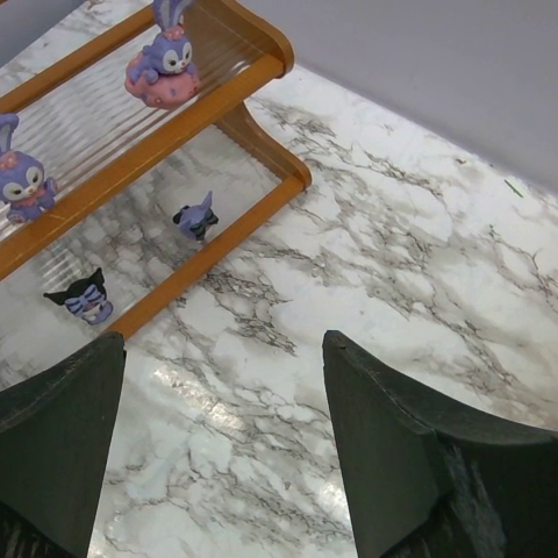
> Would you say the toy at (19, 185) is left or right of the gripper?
left
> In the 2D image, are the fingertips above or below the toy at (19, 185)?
below
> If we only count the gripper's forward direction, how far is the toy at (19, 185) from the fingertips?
about 6.5 in
